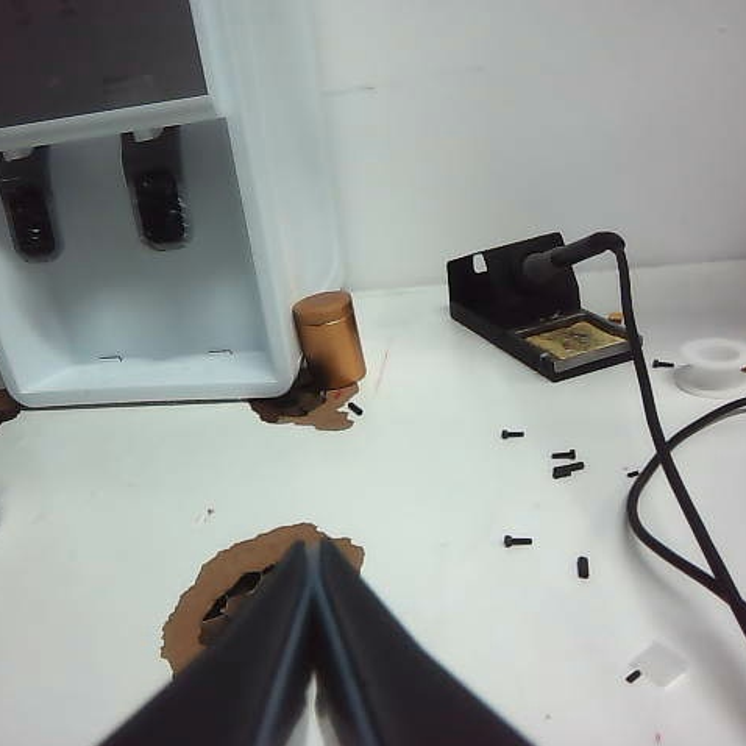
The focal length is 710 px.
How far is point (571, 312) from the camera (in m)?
0.578
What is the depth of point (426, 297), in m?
0.715
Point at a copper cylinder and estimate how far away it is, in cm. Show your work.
Position in the image: (323, 316)
Edge pixels: (319, 294), (339, 387)
Span in pixels = sqrt((339 - 319)^2 + (387 - 294)^2) = 95 px
True span ≈ 7.6 cm
Depth = focal length * true span / span in pixels = 710 * 7.6 / 95 = 56.8 cm
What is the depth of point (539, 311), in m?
0.579
